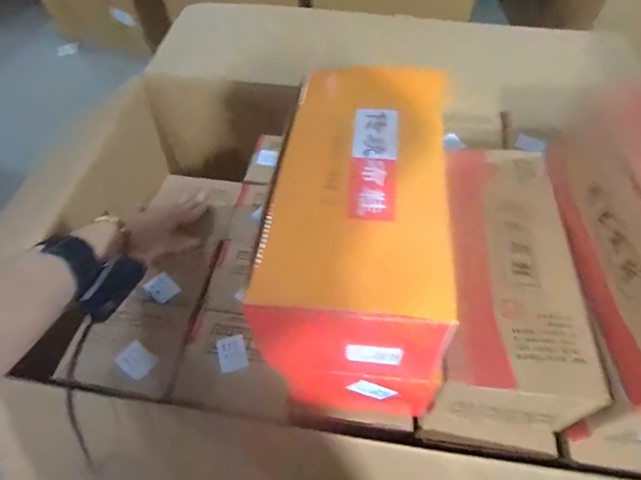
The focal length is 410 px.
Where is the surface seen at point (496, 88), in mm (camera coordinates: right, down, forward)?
(330, -284, 759)

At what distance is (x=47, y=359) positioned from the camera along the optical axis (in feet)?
1.440

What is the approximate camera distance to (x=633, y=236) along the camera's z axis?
321mm

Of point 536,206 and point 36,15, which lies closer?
point 536,206

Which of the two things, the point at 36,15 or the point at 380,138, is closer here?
the point at 380,138

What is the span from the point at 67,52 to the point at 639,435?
102.02 inches

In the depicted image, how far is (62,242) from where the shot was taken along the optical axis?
40.2cm

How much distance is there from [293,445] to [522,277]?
1.110ft

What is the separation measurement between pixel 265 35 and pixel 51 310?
754 millimetres

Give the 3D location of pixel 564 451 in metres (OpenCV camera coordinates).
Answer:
(0.241, 0.209, 0.400)

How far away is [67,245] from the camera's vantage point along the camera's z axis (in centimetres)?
40.1

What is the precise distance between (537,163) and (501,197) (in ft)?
0.205

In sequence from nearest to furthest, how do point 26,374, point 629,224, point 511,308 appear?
point 629,224 → point 511,308 → point 26,374

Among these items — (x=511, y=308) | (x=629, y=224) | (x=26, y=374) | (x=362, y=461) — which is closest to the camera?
(x=629, y=224)

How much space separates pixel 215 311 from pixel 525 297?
1.112ft

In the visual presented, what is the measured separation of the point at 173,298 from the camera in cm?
51.1

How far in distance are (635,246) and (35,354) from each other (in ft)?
1.884

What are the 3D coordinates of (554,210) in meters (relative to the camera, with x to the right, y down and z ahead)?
(0.255, -0.032, 0.441)

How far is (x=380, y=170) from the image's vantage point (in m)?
0.335

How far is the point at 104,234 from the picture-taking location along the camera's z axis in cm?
44.6

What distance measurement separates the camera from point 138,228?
1.634 feet

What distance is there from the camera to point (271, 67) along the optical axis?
95.1cm

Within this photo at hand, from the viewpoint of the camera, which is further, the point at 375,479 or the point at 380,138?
the point at 375,479
